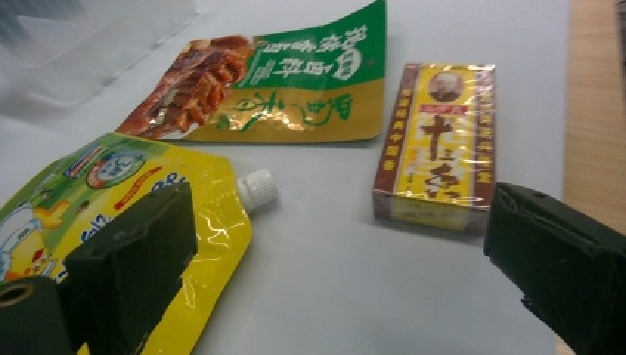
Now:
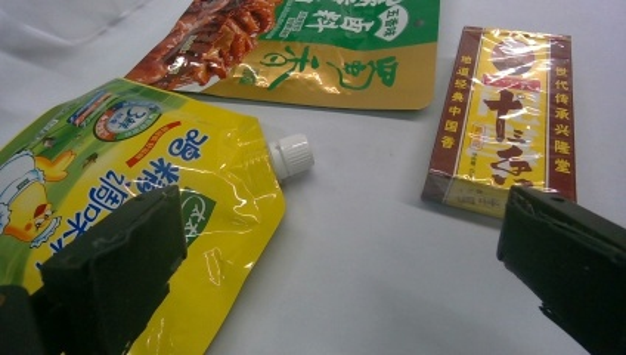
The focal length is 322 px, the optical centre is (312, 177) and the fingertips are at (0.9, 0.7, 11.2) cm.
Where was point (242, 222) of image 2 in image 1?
[216, 250]
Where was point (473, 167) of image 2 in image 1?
[409, 185]
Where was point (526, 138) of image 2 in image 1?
[455, 156]
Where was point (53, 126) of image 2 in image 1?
[51, 179]
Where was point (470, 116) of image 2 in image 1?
[408, 140]
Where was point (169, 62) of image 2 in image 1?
[154, 115]
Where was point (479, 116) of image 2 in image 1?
[416, 140]
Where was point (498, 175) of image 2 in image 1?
[430, 190]
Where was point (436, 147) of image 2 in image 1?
[379, 170]
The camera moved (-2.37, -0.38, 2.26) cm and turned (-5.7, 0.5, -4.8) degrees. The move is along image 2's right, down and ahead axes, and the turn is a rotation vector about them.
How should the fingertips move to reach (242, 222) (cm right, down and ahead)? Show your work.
Match in image 1: (216, 250)
Lens distortion: small
Corrected for the turn = (216, 250) rotated by (5.7, -0.5, 4.8) degrees = (210, 209)
Disparity in x = 210 - 242 = -32 px
Pixels from centre = 210 - 312 = -102 px
Depth = (focal length * move right - pixels from centre * move ahead) / disparity = (322 * (-2.37) - (-102) * 2.26) / (-32) = (-763.14 - (-230.52)) / (-32) = -532.62 / (-32) = 16.6 cm
Right of the camera = (x - centre x) * depth / focal length = (242 - 312) * 16.6 / 322 = -3.6 cm
Down from the camera = (y - centre y) * depth / focal length = (222 - 177) * 16.6 / 322 = 2.3 cm
From the fingertips = (right, down, depth) - fingertips = (-3.6, 2.3, 16.6) - (0.9, 0.7, 11.2) = (-4.5, 1.6, 5.4) cm
Is that point where the fingertips would close? no
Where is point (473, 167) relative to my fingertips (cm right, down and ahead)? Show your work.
Match in image 1: (409, 185)
Lens distortion: small
Corrected for the turn = (409, 185) rotated by (5.7, -0.5, 4.8) degrees = (406, 161)
Disparity in x = 406 - 473 = -67 px
Pixels from centre = 406 - 312 = 94 px
Depth = (focal length * move right - pixels from centre * move ahead) / disparity = (322 * (-2.37) - 94 * 2.26) / (-67) = (-763.14 - 212.44) / (-67) = -975.58 / (-67) = 14.6 cm
Right of the camera = (x - centre x) * depth / focal length = (473 - 312) * 14.6 / 322 = 7.3 cm
Down from the camera = (y - centre y) * depth / focal length = (167 - 177) * 14.6 / 322 = -0.5 cm
From the fingertips = (right, down, depth) - fingertips = (7.3, -0.5, 14.6) - (0.9, 0.7, 11.2) = (6.4, -1.2, 3.4) cm
Is that point where the fingertips would close? no
